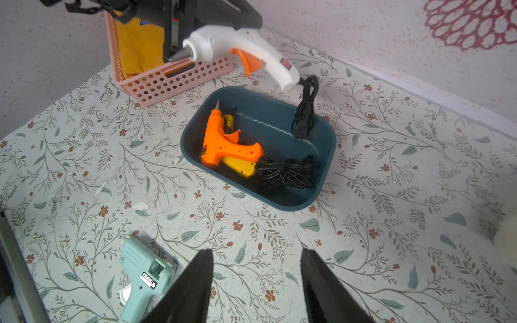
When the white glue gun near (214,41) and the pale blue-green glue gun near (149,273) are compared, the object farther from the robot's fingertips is the pale blue-green glue gun.
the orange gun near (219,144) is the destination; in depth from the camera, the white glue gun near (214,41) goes farther
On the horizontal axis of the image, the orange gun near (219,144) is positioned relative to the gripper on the left.
